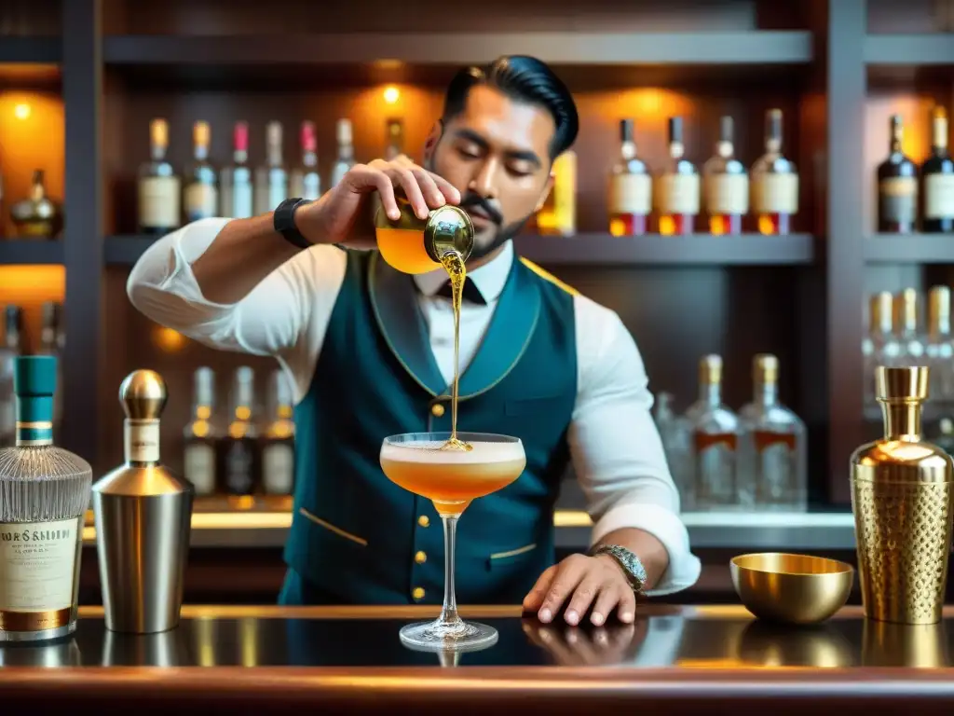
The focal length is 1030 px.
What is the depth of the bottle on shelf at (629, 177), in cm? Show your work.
Opposite edges: (630, 119), (629, 235)
Physical span ≈ 30.1 cm
Span in the image = √((630 - 629)² + (235 - 119)²) = 116 px
Depth = focal length · physical span / span in the image = 1030 · 30.1 / 116 = 267.3 cm
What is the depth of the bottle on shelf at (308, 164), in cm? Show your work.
Opposite edges: (305, 120), (305, 198)
Physical span ≈ 20.4 cm
Span in the image = 198 - 120 = 78 px
Depth = focal length · physical span / span in the image = 1030 · 20.4 / 78 = 269.4 cm
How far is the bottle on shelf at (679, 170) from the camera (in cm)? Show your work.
Opposite edges: (677, 116), (676, 234)
Physical span ≈ 30.3 cm
Span in the image = √((677 - 676)² + (234 - 116)²) = 118 px
Depth = focal length · physical span / span in the image = 1030 · 30.3 / 118 = 264.5 cm
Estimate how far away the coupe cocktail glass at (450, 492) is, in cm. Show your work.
Opposite edges: (453, 432), (452, 650)
Physical span ≈ 22.3 cm
Span in the image = √((453 - 452)² + (650 - 432)²) = 218 px
Depth = focal length · physical span / span in the image = 1030 · 22.3 / 218 = 105.4 cm
